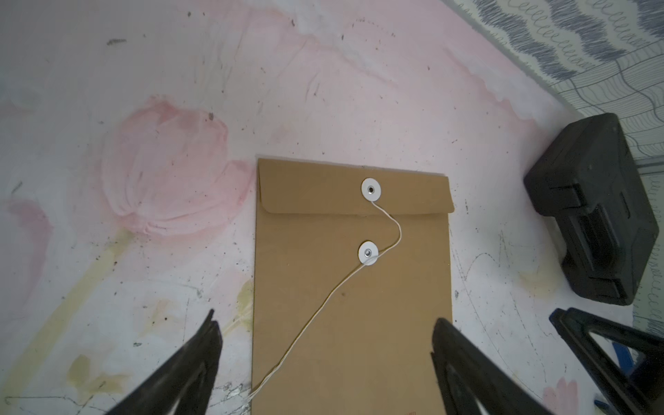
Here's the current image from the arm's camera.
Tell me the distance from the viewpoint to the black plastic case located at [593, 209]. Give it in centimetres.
32.2 cm
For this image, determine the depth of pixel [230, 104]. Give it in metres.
0.213 m
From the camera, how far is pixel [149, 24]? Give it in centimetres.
19.4 cm
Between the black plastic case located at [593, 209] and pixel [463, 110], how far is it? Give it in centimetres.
21.9 cm
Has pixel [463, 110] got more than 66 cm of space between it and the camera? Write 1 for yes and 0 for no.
0
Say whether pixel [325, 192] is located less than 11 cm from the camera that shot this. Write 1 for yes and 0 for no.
0
